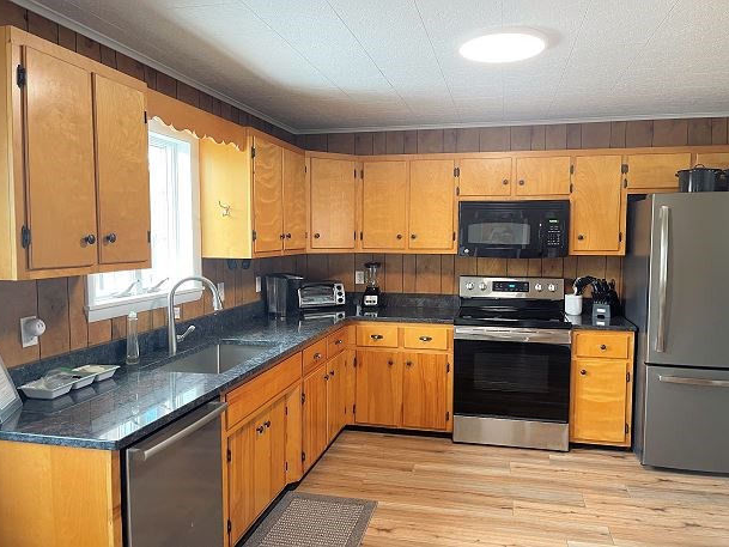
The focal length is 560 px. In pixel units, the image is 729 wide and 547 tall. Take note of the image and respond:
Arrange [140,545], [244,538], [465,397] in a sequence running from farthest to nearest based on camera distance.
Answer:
[465,397] > [244,538] > [140,545]

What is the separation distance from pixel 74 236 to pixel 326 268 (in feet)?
9.11

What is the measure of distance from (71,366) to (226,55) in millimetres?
1534

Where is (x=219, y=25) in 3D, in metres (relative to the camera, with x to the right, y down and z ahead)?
(-0.58, -0.99, 2.25)

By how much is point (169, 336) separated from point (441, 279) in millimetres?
2252

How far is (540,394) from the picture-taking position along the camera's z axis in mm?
3660

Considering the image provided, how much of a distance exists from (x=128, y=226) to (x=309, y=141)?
2607mm

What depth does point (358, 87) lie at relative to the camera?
10.5 ft

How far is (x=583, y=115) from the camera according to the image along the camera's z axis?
3.90m

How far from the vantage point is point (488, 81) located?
3055mm

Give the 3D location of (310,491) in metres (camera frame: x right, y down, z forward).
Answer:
(-0.30, 1.20, 3.10)

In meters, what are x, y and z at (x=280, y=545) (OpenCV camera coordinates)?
(-0.38, 1.25, 2.57)

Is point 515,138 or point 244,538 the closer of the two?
point 244,538

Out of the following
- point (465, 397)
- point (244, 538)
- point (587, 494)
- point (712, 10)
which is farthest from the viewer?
point (465, 397)

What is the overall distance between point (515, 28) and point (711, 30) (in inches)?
31.9

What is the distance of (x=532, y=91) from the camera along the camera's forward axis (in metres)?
3.25

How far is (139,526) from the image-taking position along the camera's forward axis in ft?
5.61

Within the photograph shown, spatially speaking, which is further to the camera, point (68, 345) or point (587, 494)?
point (587, 494)

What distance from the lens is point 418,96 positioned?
3.39 meters

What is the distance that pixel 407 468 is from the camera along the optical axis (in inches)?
134

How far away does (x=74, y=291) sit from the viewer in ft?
7.58

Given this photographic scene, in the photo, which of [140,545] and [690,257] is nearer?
[140,545]

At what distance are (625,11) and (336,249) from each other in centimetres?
248
